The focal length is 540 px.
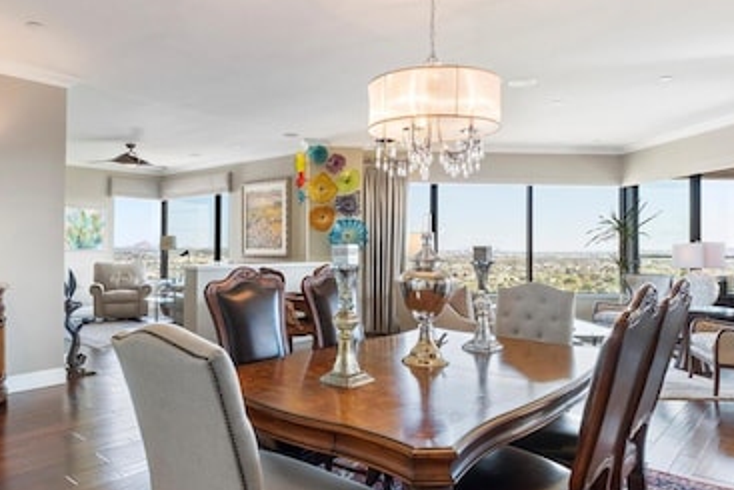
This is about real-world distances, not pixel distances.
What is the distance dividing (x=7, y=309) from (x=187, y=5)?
2773 millimetres

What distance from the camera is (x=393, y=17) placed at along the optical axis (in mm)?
3253

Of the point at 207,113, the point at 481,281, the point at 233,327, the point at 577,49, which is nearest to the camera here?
the point at 233,327

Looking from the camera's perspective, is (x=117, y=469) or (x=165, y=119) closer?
(x=117, y=469)

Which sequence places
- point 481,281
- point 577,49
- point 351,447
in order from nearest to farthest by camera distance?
point 351,447 < point 481,281 < point 577,49

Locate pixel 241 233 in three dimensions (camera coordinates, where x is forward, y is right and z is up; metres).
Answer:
(8.23, -1.99, 0.19)

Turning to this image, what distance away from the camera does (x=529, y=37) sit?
12.0 feet

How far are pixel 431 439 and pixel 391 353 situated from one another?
1.17 m

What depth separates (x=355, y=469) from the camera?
2.84 metres

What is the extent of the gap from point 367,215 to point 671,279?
11.7ft

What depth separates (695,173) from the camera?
6.71m

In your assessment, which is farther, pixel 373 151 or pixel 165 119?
pixel 373 151

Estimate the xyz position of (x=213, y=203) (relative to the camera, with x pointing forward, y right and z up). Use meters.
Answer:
(9.17, -2.72, 0.73)

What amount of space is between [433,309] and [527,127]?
15.6 ft

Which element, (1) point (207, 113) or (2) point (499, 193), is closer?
(1) point (207, 113)

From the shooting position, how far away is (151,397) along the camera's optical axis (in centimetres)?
141

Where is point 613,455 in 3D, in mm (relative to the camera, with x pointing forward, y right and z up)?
(1838, 765, -668)

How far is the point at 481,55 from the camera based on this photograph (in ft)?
13.0

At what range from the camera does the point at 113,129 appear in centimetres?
617

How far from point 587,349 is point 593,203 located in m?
5.63

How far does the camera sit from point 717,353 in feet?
14.6

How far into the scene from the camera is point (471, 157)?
3.24 m

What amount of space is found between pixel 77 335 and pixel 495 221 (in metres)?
5.61
